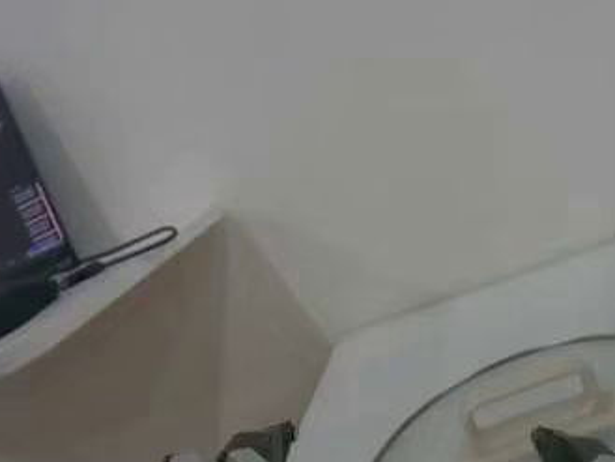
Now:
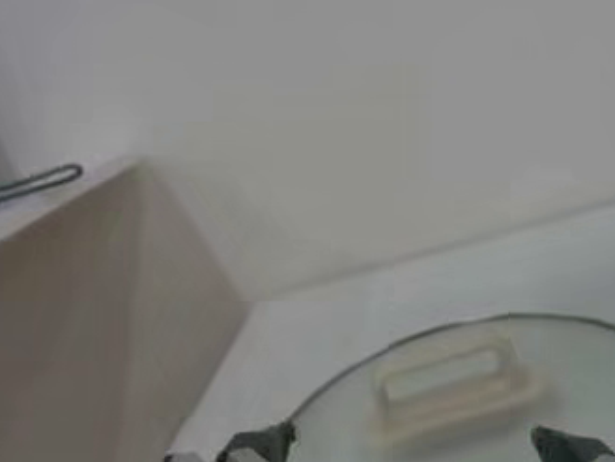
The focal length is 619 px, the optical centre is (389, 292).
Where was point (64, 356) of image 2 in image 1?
[166, 400]
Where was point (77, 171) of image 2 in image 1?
[172, 232]
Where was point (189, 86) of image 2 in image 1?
[265, 143]
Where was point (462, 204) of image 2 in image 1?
[532, 230]
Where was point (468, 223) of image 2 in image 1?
[539, 248]
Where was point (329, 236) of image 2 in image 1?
[405, 271]
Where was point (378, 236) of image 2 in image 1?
[452, 267]
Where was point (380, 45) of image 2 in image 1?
[440, 87]
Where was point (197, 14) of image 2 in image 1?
[268, 76]
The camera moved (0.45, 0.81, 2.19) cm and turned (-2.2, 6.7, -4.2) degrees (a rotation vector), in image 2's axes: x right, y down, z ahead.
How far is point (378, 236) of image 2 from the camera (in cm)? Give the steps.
Match in image 1: (452, 267)
Lens distortion: small
Corrected for the turn = (452, 267) rotated by (2.2, -6.7, 4.2) degrees = (382, 245)
Shift in y = 245 - 236 = 9 px, too small to triangulate
Estimated depth: about 67.0 cm
